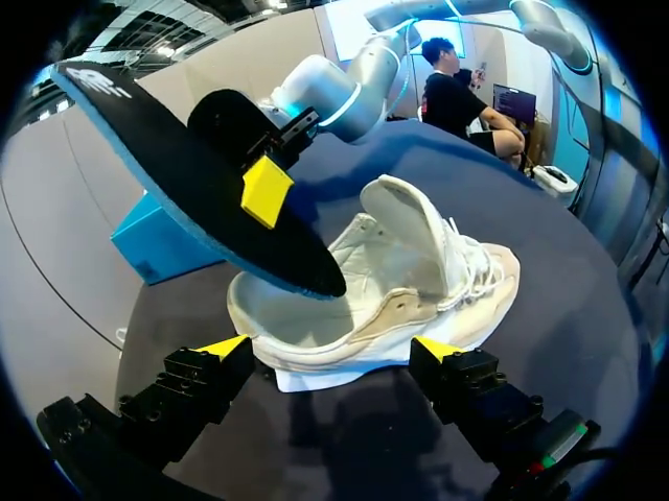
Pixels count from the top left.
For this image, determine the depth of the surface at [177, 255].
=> Depth: 32.0 centimeters.
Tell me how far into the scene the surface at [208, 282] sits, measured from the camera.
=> Its depth is about 32.3 centimeters.
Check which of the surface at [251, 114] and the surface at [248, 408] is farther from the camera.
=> My answer is the surface at [248, 408].
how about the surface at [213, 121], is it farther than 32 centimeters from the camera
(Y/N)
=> N
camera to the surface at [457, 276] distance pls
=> It's 13.0 centimeters away.
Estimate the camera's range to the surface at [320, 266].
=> Around 13.1 centimeters.
